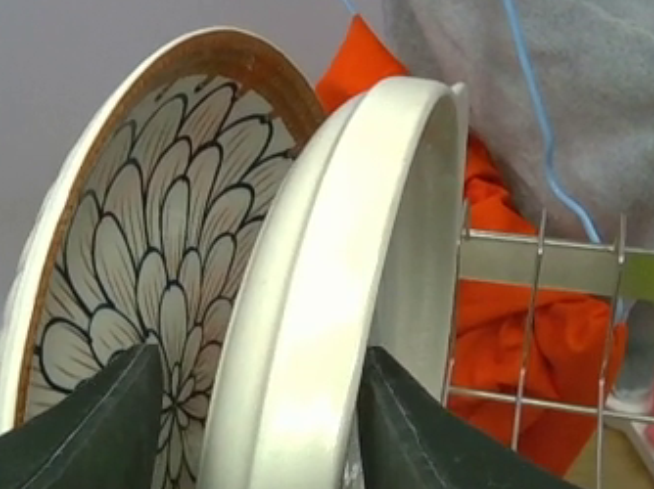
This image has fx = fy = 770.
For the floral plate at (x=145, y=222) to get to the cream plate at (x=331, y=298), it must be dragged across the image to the right.
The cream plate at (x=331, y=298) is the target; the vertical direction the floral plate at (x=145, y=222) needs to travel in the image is down.
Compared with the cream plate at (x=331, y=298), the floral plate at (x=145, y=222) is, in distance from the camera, farther.
